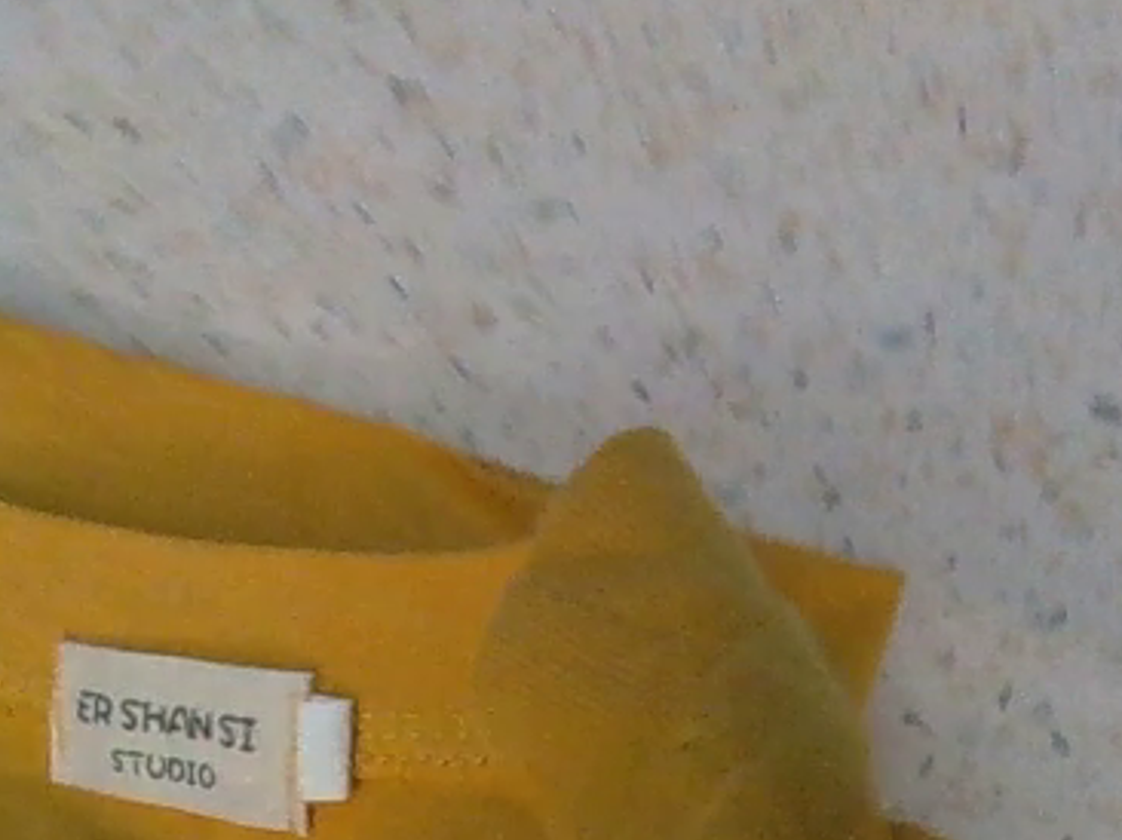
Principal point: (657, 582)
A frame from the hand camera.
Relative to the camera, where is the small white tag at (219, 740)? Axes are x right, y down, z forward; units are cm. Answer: (-5.3, 1.9, 14.6)
